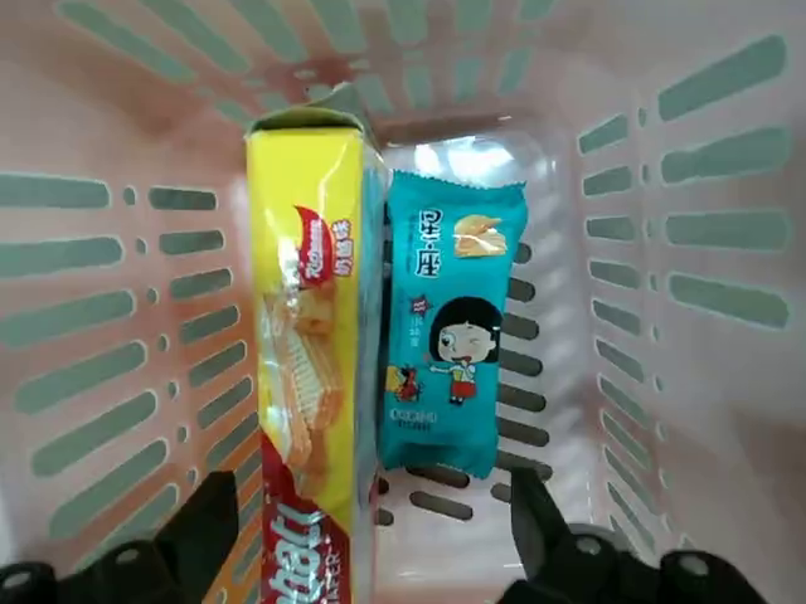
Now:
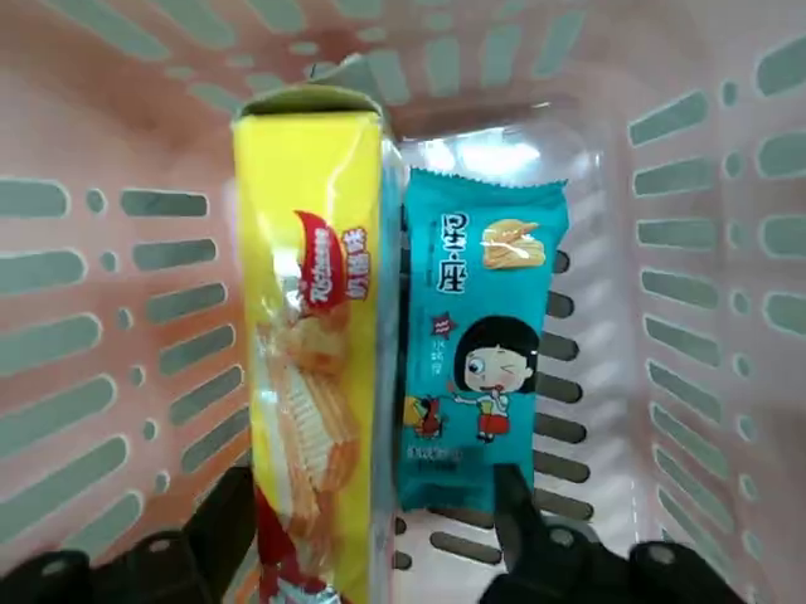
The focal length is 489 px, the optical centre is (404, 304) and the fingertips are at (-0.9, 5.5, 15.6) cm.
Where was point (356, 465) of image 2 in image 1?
[341, 409]
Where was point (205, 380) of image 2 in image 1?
[217, 351]
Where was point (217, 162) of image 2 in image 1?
[225, 164]
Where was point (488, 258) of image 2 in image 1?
[458, 248]
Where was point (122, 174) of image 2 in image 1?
[150, 173]
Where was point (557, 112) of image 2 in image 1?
[519, 124]
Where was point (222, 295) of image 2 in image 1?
[229, 279]
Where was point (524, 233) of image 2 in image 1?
[489, 227]
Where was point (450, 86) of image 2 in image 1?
[425, 102]
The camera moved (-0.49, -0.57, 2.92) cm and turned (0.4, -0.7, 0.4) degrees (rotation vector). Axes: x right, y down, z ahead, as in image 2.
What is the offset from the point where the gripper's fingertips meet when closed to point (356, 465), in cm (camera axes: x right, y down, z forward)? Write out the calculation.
In image 1: (341, 409)
Lens distortion: small
Corrected for the turn = (341, 409) rotated by (-0.4, 0.7, -0.4) degrees = (348, 413)
Parallax in y = 413 - 465 = -52 px
Pixels from centre = 413 - 304 = 109 px
Depth = (focal length * move down - pixels from centre * move ahead) / parallax = (489 * (-0.57) - 109 * 2.92) / (-52) = (-278.73 - 318.28) / (-52) = -597.01 / (-52) = 11.5 cm
Right of the camera = (x - centre x) * depth / focal length = (356 - 404) * 11.5 / 489 = -1.1 cm
Down from the camera = (y - centre y) * depth / focal length = (465 - 304) * 11.5 / 489 = 3.8 cm
Offset = (right, down, depth) - fingertips = (-1.1, 3.8, 11.5) - (-0.9, 5.5, 15.6) = (-0.2, -1.7, -4.1) cm
Is that point where the fingertips would close? no
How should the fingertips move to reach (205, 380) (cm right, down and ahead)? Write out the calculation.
In image 1: (217, 351)
Lens distortion: small
Corrected for the turn = (217, 351) rotated by (-0.4, 0.7, -0.4) degrees = (224, 356)
Parallax in y = 356 - 380 = -24 px
Pixels from centre = 356 - 304 = 52 px
Depth = (focal length * move down - pixels from centre * move ahead) / parallax = (489 * (-0.57) - 52 * 2.92) / (-24) = (-278.73 - 151.84) / (-24) = -430.57 / (-24) = 17.9 cm
Right of the camera = (x - centre x) * depth / focal length = (205 - 404) * 17.9 / 489 = -7.3 cm
Down from the camera = (y - centre y) * depth / focal length = (380 - 304) * 17.9 / 489 = 2.8 cm
Offset = (right, down, depth) - fingertips = (-7.3, 2.8, 17.9) - (-0.9, 5.5, 15.6) = (-6.4, -2.7, 2.3) cm
Is that point where the fingertips would close? no
